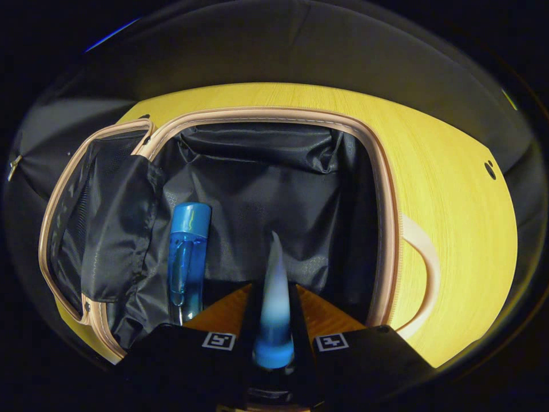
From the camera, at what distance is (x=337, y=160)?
17.4 centimetres

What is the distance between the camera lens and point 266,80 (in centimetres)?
30.2

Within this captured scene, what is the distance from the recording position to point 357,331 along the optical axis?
2.43 inches

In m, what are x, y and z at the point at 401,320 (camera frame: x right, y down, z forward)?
(0.141, 0.140, 0.125)

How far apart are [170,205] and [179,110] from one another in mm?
245

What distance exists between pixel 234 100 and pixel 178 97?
15.5cm

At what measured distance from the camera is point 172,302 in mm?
124

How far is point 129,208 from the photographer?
0.437 feet

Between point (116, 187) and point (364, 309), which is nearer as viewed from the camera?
point (364, 309)

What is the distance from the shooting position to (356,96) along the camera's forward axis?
0.28m

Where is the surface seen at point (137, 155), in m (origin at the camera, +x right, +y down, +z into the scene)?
(-0.140, -0.060, 0.143)

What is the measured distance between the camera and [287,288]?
12.6cm

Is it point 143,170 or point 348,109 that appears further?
point 348,109

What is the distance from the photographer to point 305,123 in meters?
0.15

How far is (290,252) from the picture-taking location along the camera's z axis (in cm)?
15.9

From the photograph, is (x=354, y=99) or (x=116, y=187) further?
(x=354, y=99)

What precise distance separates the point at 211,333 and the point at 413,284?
204mm

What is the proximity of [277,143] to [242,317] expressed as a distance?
0.543ft

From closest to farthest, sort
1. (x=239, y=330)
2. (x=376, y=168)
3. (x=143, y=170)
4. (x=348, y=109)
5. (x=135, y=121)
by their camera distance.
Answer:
(x=239, y=330)
(x=376, y=168)
(x=143, y=170)
(x=135, y=121)
(x=348, y=109)

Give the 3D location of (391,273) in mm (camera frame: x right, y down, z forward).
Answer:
(71, 45, 88)

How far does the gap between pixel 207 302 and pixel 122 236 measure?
0.355 ft

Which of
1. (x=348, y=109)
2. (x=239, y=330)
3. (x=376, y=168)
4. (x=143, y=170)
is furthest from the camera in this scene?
(x=348, y=109)

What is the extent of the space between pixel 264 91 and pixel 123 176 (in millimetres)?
294
